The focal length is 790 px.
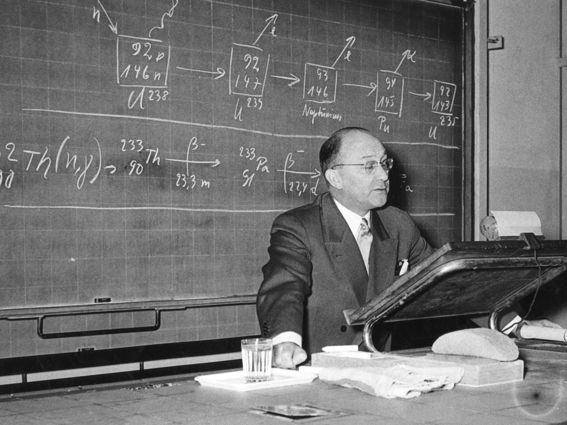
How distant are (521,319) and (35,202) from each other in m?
1.81

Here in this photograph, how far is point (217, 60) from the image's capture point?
11.5 ft

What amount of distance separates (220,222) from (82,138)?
28.1 inches

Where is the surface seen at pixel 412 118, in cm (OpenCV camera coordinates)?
(69, -50, 423)

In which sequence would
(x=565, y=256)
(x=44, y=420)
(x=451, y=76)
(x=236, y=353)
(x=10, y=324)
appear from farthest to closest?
(x=451, y=76) → (x=236, y=353) → (x=10, y=324) → (x=565, y=256) → (x=44, y=420)

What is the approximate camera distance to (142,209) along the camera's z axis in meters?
3.26

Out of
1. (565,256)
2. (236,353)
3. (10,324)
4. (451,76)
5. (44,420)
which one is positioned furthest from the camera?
(451,76)

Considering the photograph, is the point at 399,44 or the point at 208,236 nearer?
the point at 208,236

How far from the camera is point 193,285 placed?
3403 mm

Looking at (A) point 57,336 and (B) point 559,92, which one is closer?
(A) point 57,336

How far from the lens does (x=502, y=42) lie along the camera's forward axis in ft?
15.3

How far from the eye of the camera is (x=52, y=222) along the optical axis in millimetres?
3043

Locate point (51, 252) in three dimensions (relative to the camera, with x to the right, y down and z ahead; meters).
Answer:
(-0.89, 0.15, 3.04)

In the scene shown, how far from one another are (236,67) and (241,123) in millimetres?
253

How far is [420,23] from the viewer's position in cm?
429

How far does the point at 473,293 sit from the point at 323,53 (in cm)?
197

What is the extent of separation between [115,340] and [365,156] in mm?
1248

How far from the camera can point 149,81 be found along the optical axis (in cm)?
329

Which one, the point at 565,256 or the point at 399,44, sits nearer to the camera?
the point at 565,256

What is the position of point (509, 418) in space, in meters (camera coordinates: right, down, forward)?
(0.40, 0.37, 1.42)

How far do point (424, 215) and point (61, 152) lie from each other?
2020 mm

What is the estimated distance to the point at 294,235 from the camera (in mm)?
2840

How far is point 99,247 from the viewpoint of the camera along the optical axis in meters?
3.15
